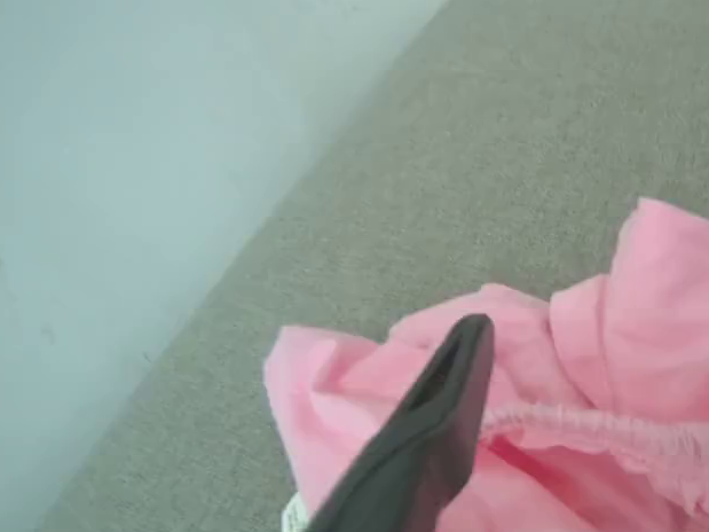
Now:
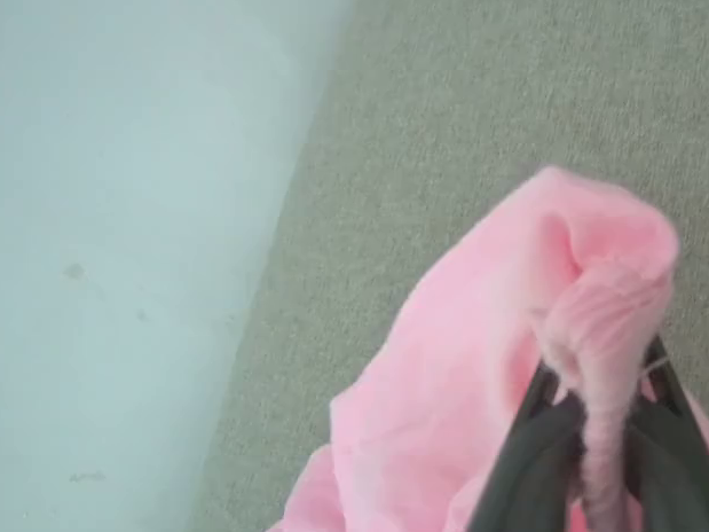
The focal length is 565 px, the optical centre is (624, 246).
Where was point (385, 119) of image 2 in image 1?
[373, 189]
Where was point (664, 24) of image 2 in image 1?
[671, 159]
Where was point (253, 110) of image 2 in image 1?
[248, 156]
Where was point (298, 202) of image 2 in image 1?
[255, 250]
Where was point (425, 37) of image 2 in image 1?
[438, 124]
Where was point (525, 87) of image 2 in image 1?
[520, 188]
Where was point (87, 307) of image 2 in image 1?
out of view
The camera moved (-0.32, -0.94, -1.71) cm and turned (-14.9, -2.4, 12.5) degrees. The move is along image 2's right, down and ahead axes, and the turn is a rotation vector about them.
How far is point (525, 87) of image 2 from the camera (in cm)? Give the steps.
Same point in image 1: (520, 188)
Lens distortion: small
Corrected for the turn = (520, 188) rotated by (14.9, 2.4, -12.5) degrees = (512, 57)
Parallax in y = 57 - 87 = -30 px
Pixels from centre = 57 - 246 = -189 px
Depth = (focal length · move down - pixels from centre · move ahead) / parallax = (565 · (-0.94) - (-189) · (-1.71)) / (-30) = (-531.1 - 323.19) / (-30) = -854.29 / (-30) = 28.5 cm
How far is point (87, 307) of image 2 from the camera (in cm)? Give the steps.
Same point in image 1: out of view, so can't triangulate
Depth ≈ 33.1 cm
